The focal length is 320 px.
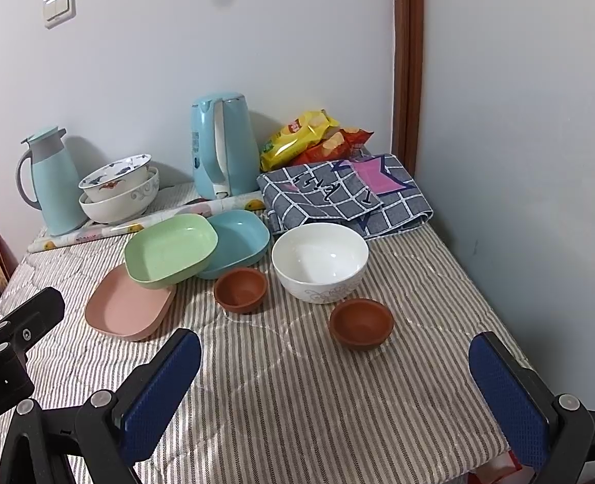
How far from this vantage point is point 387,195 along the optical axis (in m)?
0.531

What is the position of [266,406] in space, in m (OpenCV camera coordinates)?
(-0.036, 0.170, 0.298)

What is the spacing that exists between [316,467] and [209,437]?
11.3cm

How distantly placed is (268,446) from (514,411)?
265 millimetres

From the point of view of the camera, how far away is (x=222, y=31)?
566mm

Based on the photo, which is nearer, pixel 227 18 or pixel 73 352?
pixel 73 352

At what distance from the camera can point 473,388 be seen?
27.9 centimetres

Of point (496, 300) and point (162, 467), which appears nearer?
point (162, 467)

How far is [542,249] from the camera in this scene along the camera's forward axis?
37.6 cm

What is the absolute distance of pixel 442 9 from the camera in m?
0.467

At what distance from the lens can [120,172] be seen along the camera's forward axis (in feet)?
2.191

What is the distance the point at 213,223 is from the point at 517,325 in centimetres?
57.5

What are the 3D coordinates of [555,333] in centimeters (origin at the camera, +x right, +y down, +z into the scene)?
(39.7, 14.7, 35.5)

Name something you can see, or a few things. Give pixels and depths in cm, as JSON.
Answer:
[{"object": "wall", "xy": [560, 149], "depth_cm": 30.4}]

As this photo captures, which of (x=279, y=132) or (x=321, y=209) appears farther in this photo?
(x=279, y=132)

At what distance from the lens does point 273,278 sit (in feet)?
1.474

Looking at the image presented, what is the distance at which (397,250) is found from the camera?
477 millimetres

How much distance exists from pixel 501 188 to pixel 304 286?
0.384 metres
